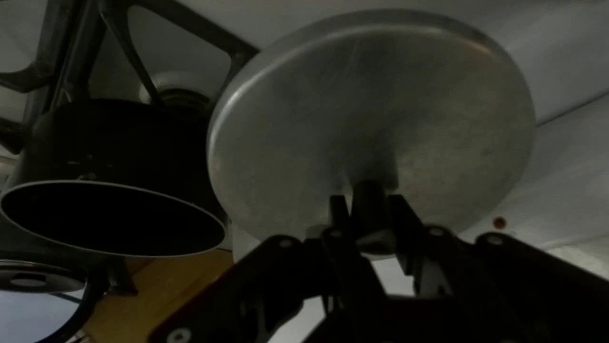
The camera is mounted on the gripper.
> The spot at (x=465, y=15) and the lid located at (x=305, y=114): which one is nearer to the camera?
lid located at (x=305, y=114)
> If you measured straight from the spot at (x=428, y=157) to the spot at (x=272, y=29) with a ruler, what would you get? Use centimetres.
17.7
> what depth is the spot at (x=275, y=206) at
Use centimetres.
18.7
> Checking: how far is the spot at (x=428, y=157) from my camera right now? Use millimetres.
156
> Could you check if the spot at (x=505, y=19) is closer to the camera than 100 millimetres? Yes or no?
no
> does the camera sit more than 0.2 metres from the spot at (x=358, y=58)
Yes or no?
no
